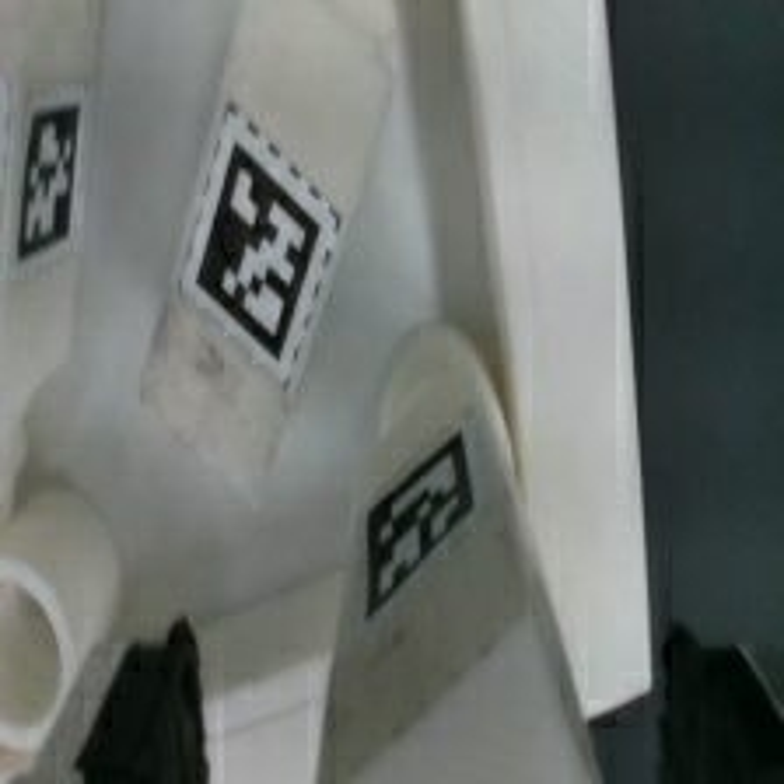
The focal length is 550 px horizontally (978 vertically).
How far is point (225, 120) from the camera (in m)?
0.12
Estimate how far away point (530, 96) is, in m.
0.12
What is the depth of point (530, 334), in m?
0.13
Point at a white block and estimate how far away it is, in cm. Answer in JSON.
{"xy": [299, 113], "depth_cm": 11.7}
